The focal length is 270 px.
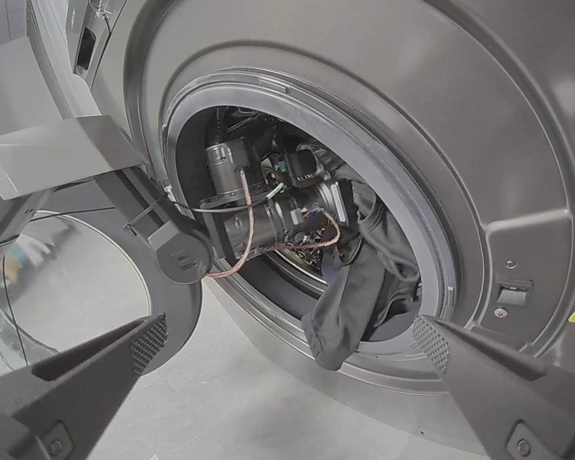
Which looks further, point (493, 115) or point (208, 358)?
point (208, 358)

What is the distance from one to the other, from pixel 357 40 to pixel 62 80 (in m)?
2.571

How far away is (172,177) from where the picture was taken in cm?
30.3

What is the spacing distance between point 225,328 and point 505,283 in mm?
798

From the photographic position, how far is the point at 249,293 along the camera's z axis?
0.389 meters

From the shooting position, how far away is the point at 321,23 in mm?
97

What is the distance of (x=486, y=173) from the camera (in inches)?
3.92

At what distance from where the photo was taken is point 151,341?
9.4cm

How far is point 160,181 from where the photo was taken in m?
0.365

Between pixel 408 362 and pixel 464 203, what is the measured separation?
233 mm

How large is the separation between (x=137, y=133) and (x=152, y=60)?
13.2 centimetres

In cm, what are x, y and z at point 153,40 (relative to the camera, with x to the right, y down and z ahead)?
(-11.4, -15.5, 17.2)

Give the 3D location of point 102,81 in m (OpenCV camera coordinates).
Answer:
(-0.240, -0.182, 0.262)

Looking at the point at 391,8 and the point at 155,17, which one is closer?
the point at 391,8

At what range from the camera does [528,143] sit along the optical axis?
8.1 cm

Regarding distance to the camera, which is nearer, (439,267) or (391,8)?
(391,8)

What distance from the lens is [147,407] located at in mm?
630
